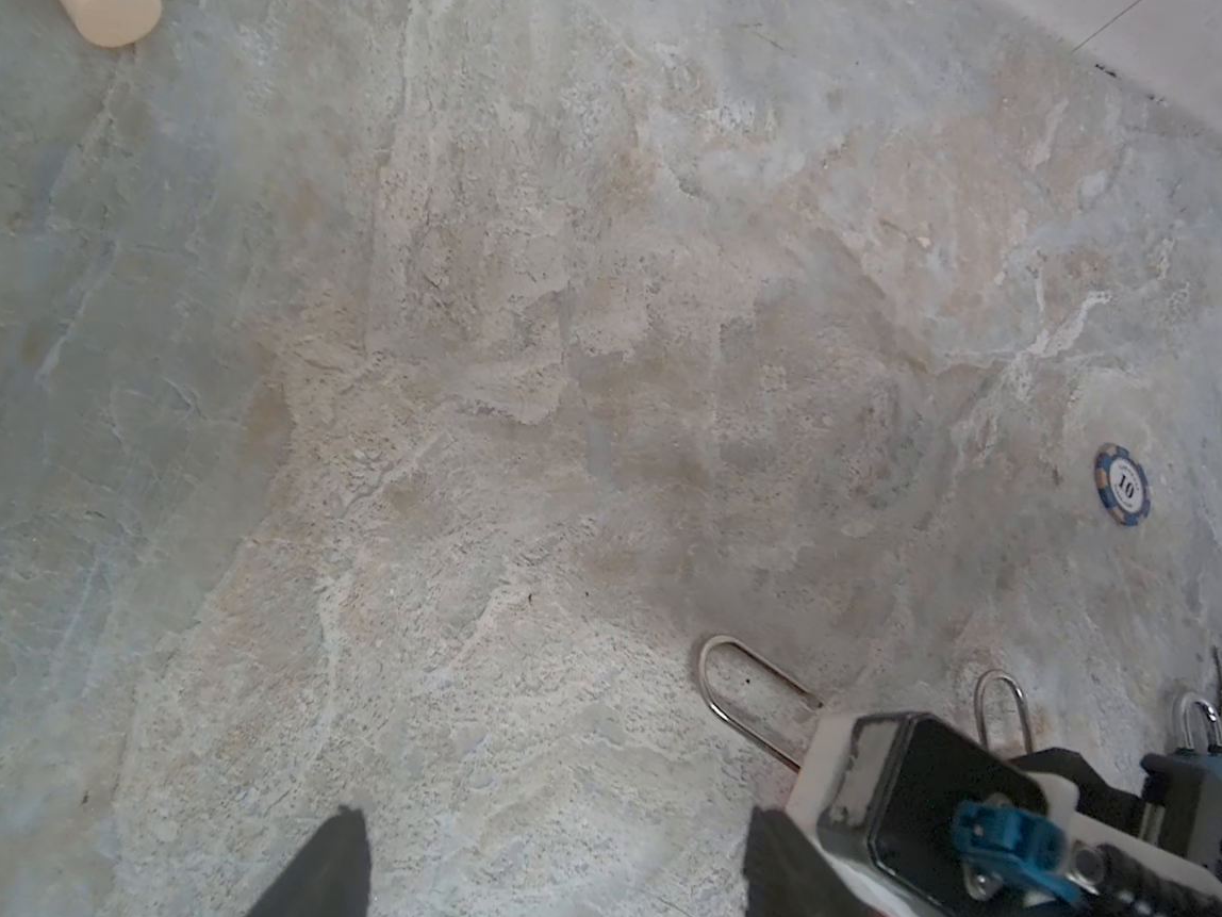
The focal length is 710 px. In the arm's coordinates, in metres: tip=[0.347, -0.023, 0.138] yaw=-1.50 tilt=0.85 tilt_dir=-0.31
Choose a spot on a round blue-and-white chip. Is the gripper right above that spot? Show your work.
Round blue-and-white chip: at (1125, 484)
Where the gripper would land: (373, 759)
Error right in the image ≈ 0.385 m
Error up in the image ≈ 0.111 m
Image right, in the arm's axes = (cos(yaw), sin(yaw)) = (cos(-1.50), sin(-1.50)) = (0.071, -0.997)
Image up, in the arm's axes = (-sin(yaw), cos(yaw)) = (0.997, 0.071)
Move = error right × image right + error up × image up = 0.385 × (0.071, -0.997) + 0.111 × (0.997, 0.071) = (0.138, -0.376) m
Goal = tip + move = (0.347, -0.023) + (0.138, -0.376) = (0.485, -0.399) m
Length of the move = √(0.138² + (-0.376)²) = 0.401 m
Lined up (within 0.02 m)? 0.401 ≥ 0.02, so no
